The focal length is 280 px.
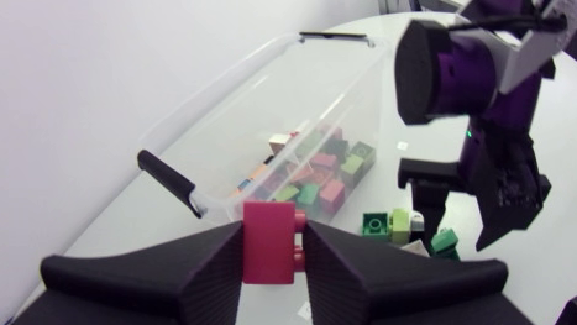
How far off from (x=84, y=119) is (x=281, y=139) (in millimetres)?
389

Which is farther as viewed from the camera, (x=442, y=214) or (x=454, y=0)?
(x=454, y=0)

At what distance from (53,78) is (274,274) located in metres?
0.534

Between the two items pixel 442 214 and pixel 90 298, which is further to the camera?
pixel 442 214

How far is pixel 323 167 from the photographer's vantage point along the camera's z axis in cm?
26.3

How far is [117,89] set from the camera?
479 millimetres

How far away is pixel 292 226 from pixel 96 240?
0.515m

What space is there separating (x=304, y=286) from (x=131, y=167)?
457 millimetres

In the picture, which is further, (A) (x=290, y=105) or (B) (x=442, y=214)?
(A) (x=290, y=105)

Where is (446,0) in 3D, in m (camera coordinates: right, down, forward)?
(0.704, -0.694, 0.932)

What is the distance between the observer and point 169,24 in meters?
0.524

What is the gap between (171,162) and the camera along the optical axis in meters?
0.312

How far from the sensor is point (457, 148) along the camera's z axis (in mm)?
380

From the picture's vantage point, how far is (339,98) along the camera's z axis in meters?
0.234

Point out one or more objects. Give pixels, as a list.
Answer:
- clear container [250,113]

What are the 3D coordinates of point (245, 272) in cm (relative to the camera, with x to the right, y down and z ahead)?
(-1.6, 4.2, 9.9)

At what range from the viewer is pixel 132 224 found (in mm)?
447

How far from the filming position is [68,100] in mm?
400
